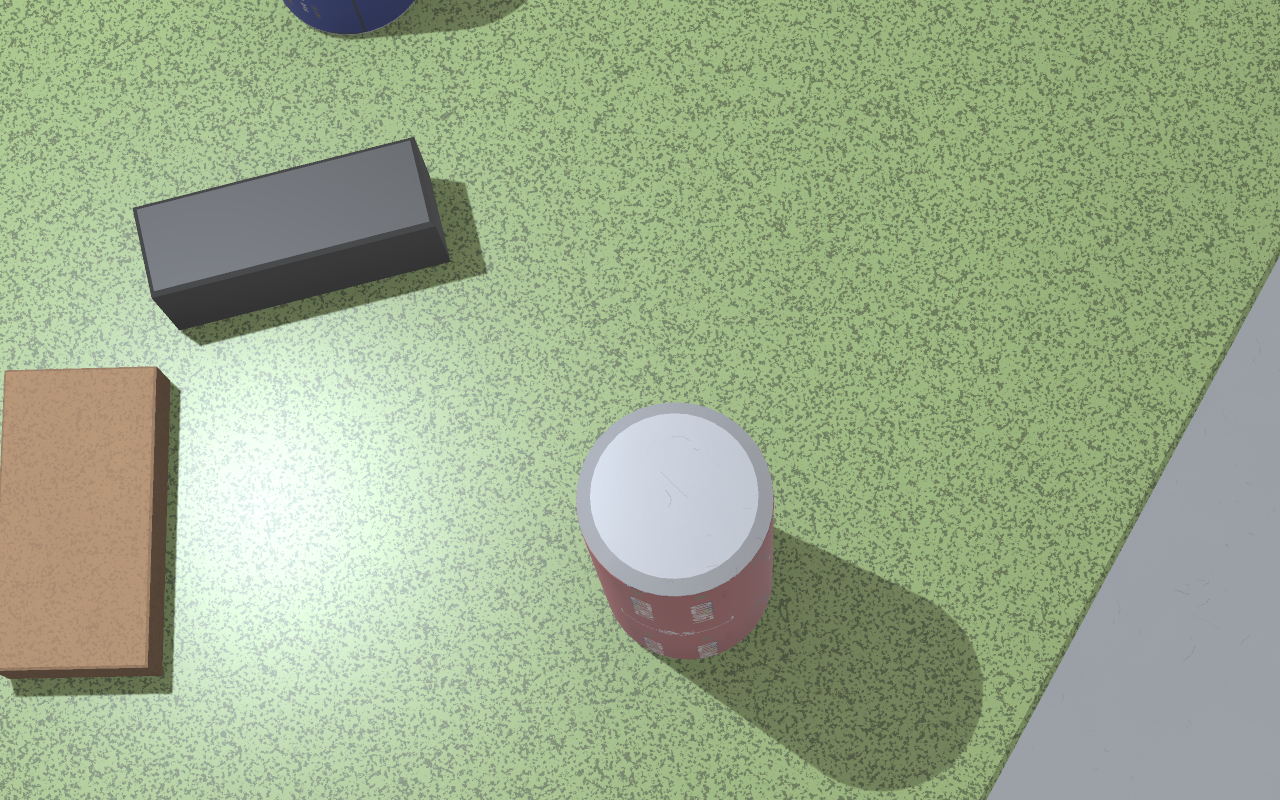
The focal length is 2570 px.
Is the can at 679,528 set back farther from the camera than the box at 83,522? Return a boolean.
false
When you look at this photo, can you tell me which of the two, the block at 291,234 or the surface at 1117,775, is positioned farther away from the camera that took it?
the surface at 1117,775
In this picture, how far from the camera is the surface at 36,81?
~86.4 centimeters
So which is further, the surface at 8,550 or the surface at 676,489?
the surface at 8,550
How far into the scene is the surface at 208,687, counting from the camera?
~81.4 centimeters
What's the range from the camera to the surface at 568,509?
~82.2 centimeters
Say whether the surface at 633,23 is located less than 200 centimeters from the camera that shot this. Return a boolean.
true
